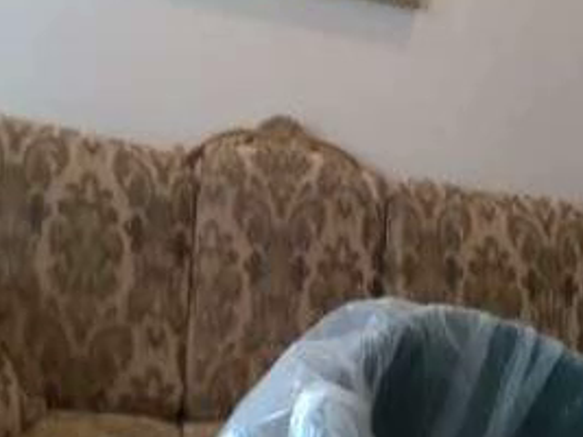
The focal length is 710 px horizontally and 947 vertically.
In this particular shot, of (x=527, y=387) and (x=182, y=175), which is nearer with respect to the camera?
(x=527, y=387)

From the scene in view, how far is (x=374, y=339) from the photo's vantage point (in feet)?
0.875

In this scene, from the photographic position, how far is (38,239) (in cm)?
173.3

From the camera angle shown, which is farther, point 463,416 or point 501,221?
point 501,221

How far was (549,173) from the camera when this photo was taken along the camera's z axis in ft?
7.948

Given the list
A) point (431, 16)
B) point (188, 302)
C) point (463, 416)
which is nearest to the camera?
point (463, 416)

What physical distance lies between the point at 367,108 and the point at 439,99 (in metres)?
0.246

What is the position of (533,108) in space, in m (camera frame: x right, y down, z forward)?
(0.809, -0.277, 2.403)

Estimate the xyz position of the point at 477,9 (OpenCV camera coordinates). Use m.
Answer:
(0.601, -0.509, 2.342)

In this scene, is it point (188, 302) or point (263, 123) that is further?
point (263, 123)

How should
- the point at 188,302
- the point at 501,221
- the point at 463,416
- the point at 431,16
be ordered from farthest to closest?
the point at 431,16
the point at 501,221
the point at 188,302
the point at 463,416

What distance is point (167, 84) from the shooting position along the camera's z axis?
2122mm

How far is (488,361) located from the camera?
0.982ft

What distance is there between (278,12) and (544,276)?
0.986 metres

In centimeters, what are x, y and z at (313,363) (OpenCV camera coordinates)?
(0.7, 3.8, 24.5)

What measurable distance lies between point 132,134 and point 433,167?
3.152 ft

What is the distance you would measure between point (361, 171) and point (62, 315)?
0.867 meters

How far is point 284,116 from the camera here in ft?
7.237

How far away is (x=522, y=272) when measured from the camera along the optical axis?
2.043 metres

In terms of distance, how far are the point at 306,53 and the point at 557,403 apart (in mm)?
1971

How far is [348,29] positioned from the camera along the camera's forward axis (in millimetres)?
2249

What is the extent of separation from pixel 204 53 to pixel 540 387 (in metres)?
1.928

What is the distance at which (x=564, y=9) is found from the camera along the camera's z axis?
241.3 centimetres
